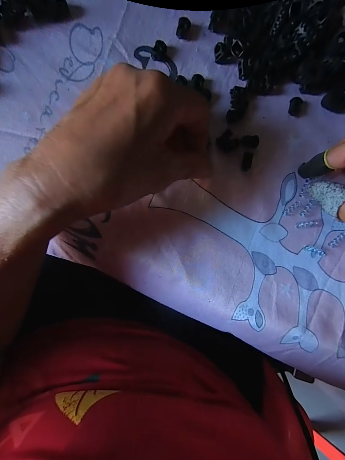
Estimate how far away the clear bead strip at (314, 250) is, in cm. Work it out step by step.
Opposite edges: (303, 248), (324, 255)
Physical size: about 2.1 cm
Apparent size = sqrt((324 - 303)^2 + (255 - 248)^2) = 22 px
Focal length: about 220 px
Distance from the camera = focal length * physical size / apparent size = 220 * 2.1 / 22 = 21.0 cm
